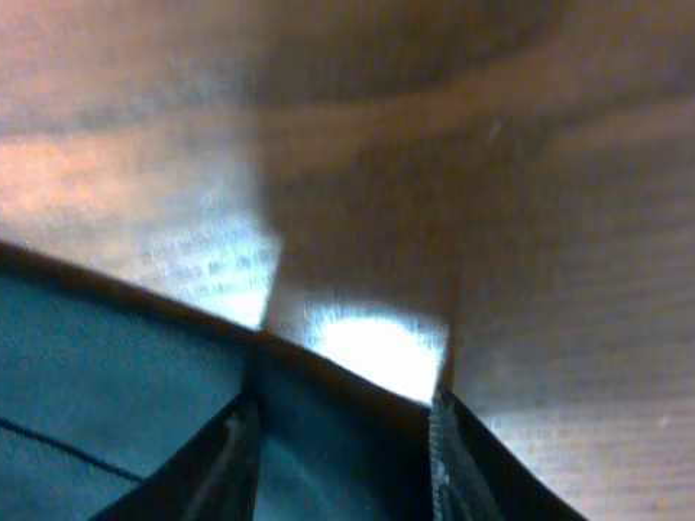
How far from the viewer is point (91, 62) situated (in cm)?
7.4

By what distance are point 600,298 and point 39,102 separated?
10.0 centimetres

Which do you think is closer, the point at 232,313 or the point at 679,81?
the point at 679,81

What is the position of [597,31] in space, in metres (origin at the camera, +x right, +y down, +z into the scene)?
(0.034, -0.031, 0.063)

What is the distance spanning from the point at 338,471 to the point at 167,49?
0.279 ft

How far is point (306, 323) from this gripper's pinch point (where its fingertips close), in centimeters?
2.4

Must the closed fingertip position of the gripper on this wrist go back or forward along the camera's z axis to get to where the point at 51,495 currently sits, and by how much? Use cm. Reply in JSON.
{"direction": "forward", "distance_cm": 2.5}

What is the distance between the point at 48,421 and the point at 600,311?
0.119 metres

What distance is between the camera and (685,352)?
8.2cm

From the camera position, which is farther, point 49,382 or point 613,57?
point 49,382

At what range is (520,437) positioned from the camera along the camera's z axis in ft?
0.313

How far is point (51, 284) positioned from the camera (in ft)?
0.302

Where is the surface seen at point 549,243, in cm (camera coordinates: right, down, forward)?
(3.3, -0.3, 7.7)

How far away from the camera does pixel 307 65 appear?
0.070 m

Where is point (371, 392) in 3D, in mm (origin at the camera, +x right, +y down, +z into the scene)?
(5, 27, 95)

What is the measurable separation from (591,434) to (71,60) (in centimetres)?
11.5

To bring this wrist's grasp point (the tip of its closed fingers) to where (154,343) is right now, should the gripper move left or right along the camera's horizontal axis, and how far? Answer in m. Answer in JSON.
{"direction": "left", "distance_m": 0.038}

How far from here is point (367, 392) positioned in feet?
0.310

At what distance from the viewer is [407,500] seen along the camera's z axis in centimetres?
9.9

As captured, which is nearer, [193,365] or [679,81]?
[679,81]

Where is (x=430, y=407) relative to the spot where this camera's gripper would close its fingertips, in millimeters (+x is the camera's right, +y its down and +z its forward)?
(17, -5, 0)

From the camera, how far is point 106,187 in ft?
0.272

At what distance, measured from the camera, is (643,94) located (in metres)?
0.066

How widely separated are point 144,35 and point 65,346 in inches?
2.54

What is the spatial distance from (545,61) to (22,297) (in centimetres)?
10.3
